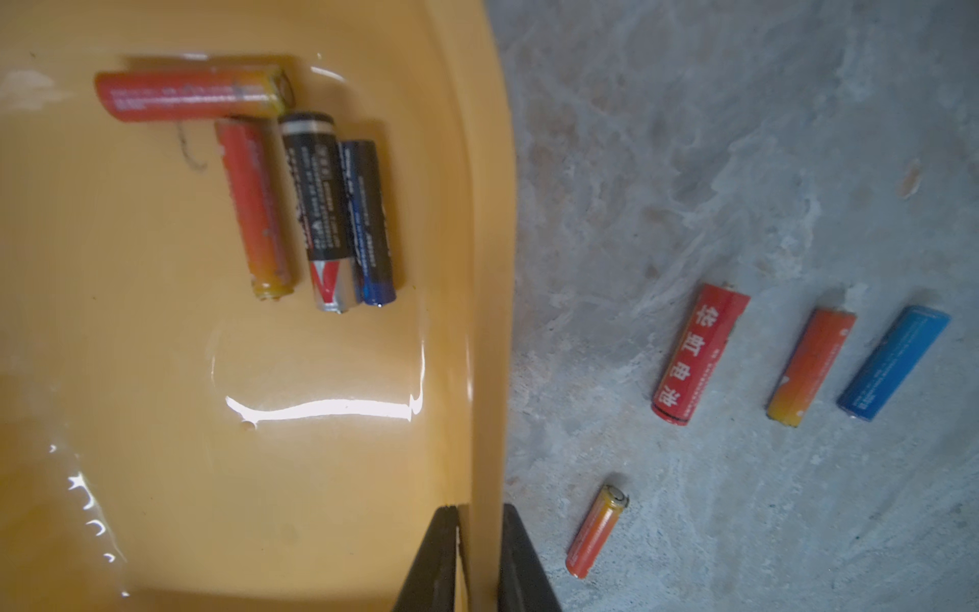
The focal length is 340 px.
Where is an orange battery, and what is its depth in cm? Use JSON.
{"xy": [831, 324], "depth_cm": 12.4}
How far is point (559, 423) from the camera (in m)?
0.141
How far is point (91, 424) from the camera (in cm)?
12.6
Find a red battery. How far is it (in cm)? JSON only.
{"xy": [722, 304], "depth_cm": 11.5}
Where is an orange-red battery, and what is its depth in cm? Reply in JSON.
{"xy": [239, 132], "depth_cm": 9.5}
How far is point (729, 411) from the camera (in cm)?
14.4
